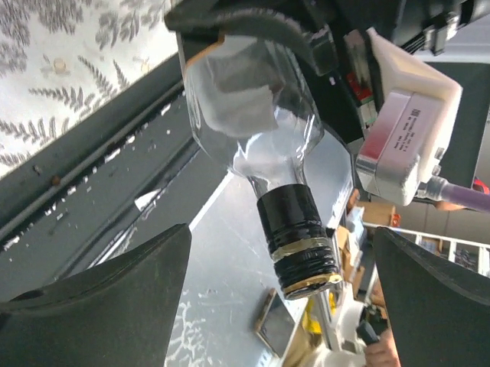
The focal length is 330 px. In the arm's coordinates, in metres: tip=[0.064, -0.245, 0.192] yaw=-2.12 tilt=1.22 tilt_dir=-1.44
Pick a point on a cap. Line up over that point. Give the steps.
Cap: pixel (298, 248)
Going straight down, the gripper lands at: (41, 185)
Offset right in the image ≈ 0.001 m
Offset up in the image ≈ -0.009 m
Image right, in the arm's axes = (cos(yaw), sin(yaw)) = (cos(-2.12), sin(-2.12)) = (-0.522, -0.853)
Image up, in the arm's axes = (-sin(yaw), cos(yaw)) = (0.853, -0.522)
Move = offset right × image right + offset up × image up = 0.001 × (-0.522, -0.853) + (-0.009) × (0.853, -0.522) = (-0.008, 0.004) m
Goal = tip + move = (0.064, -0.245) + (-0.008, 0.004) = (0.056, -0.241) m
Distance to move = √((-0.008)² + 0.004²) = 0.009 m
Lined up before the move (within 0.02 m)? 0.009 < 0.02, so yes
